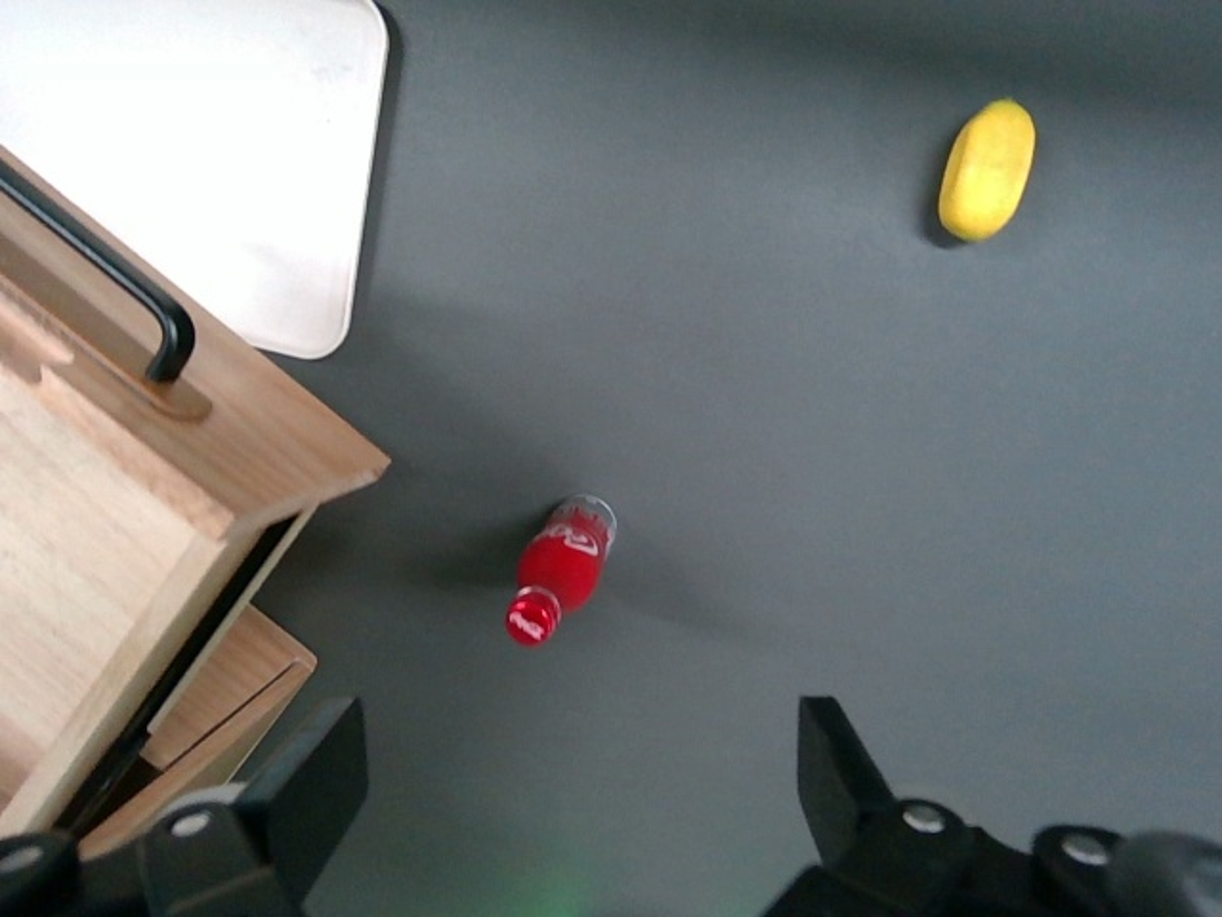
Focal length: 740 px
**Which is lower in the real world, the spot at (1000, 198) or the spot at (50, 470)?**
The spot at (1000, 198)

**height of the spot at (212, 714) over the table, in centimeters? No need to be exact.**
12 centimeters

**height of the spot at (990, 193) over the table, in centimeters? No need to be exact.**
5 centimeters

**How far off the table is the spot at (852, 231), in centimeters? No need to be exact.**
0 centimeters

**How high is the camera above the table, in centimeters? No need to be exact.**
57 centimeters

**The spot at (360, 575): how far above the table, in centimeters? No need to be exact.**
0 centimeters

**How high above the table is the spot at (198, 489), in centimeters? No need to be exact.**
31 centimeters

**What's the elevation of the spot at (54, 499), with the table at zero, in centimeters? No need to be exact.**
22 centimeters

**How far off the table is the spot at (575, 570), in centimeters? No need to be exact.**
13 centimeters

